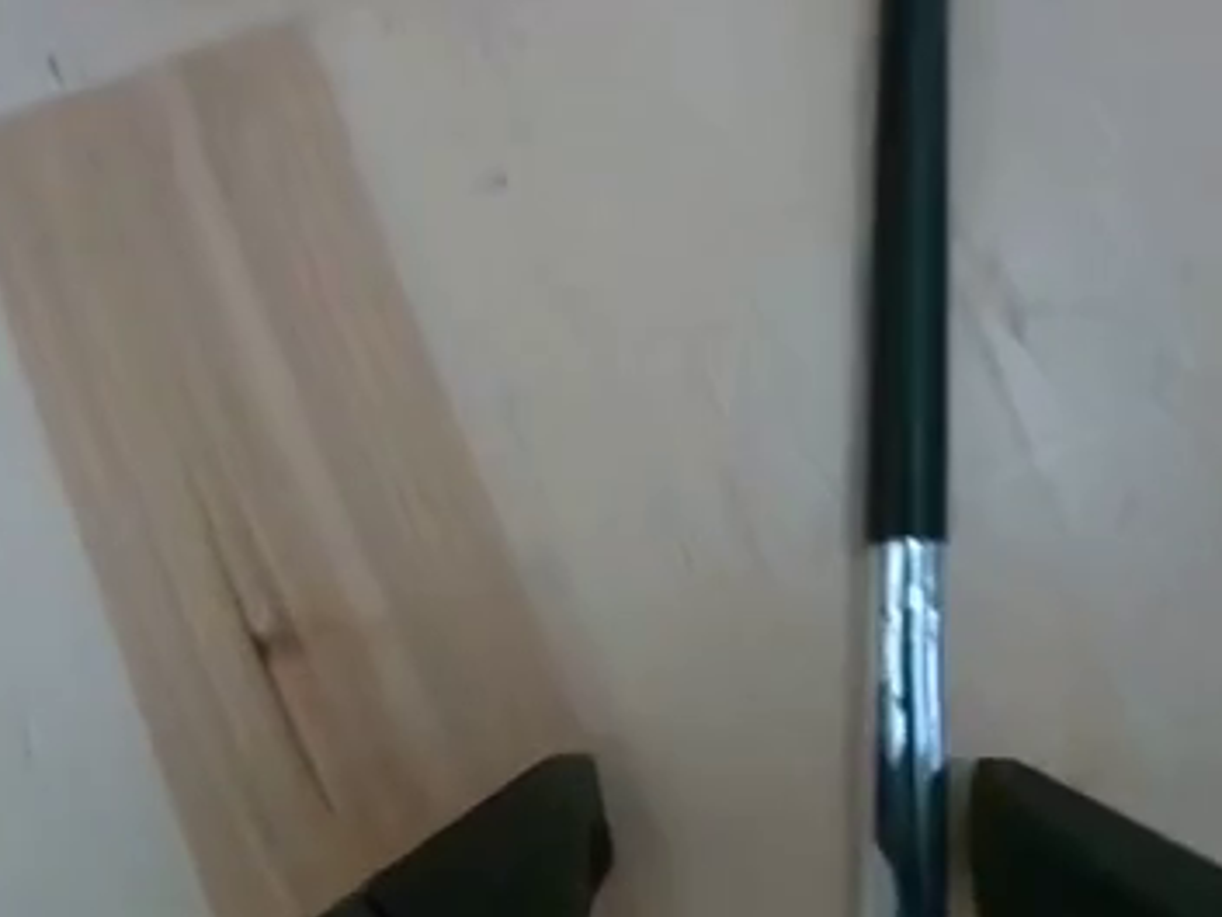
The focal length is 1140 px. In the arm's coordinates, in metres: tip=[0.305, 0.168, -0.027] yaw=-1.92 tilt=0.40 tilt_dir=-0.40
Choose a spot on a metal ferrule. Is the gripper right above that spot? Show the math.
Metal ferrule: pixel (900, 731)
Spot straight below the gripper: (783, 805)
Offset right in the picture ≈ 0.008 m
Offset up in the picture ≈ 0.008 m
Picture right, in the arm's axes = (cos(yaw), sin(yaw)) = (cos(-1.92), sin(-1.92)) = (-0.342, -0.940)
Picture up, in the arm's axes = (-sin(yaw), cos(yaw)) = (0.940, -0.342)
Move = offset right × picture right + offset up × picture up = 0.008 × (-0.342, -0.940) + 0.008 × (0.940, -0.342) = (0.005, -0.010) m
Target = tip + move = (0.305, 0.168) + (0.005, -0.010) = (0.310, 0.158) m
Length of the move = √(0.005² + (-0.010)²) = 0.011 m
Lined up (within 0.02 m)? 0.011 < 0.02, so yes
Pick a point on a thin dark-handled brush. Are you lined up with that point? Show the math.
Thin dark-handled brush: pixel (904, 394)
Spot straight below the gripper: (783, 805)
Offset right in the picture ≈ 0.008 m
Offset up in the picture ≈ 0.036 m
Picture right, in the arm's axes = (cos(yaw), sin(yaw)) = (cos(-1.92), sin(-1.92)) = (-0.342, -0.940)
Picture up, in the arm's axes = (-sin(yaw), cos(yaw)) = (0.940, -0.342)
Move = offset right × picture right + offset up × picture up = 0.008 × (-0.342, -0.940) + 0.036 × (0.940, -0.342) = (0.031, -0.020) m
Target = tip + move = (0.305, 0.168) + (0.031, -0.020) = (0.336, 0.148) m
Length of the move = √(0.031² + (-0.020)²) = 0.037 m
Lined up (within 0.02 m)? 0.037 ≥ 0.02, so no
